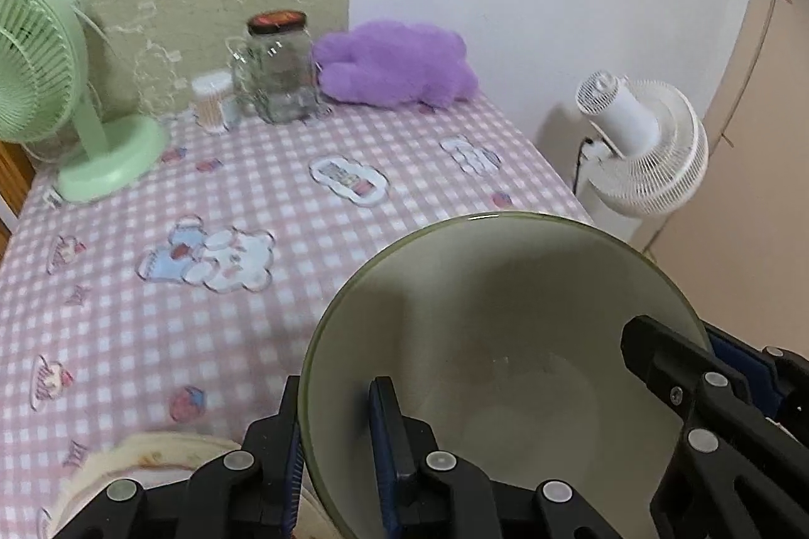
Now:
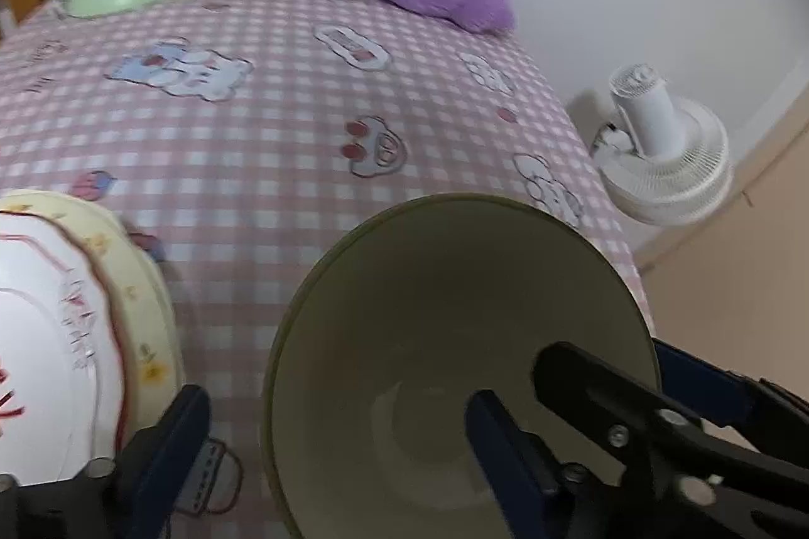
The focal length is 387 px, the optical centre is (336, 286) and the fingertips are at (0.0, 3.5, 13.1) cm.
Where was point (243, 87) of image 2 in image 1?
[277, 266]
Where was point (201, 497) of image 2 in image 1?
out of view
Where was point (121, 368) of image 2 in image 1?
out of view
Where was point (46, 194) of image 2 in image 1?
[168, 439]
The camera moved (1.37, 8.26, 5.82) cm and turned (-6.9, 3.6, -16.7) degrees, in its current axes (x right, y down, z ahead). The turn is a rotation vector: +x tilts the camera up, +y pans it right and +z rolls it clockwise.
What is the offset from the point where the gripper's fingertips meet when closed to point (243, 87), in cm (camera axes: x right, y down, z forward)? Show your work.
In image 1: (277, 266)
Lens distortion: too large to triangulate
Depth by eye ~ 27.1 cm
Right of the camera ~ -7.4 cm
Down from the camera ~ -15.8 cm
From the fingertips = (right, down, depth) - fingertips = (-7.4, -15.8, 27.1) - (0.0, 3.5, 13.1) = (-7.4, -19.3, 14.0) cm
Would closing now pinch that exact spot? no
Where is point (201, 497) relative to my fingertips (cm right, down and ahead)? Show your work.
In image 1: out of view, so can't triangulate
Depth by eye ~ 15.0 cm
Right of the camera ~ -6.2 cm
Down from the camera ~ 9.6 cm
From the fingertips = (right, down, depth) - fingertips = (-6.2, 9.6, 15.0) - (0.0, 3.5, 13.1) = (-6.2, 6.1, 1.9) cm
Would closing now pinch that exact spot? no
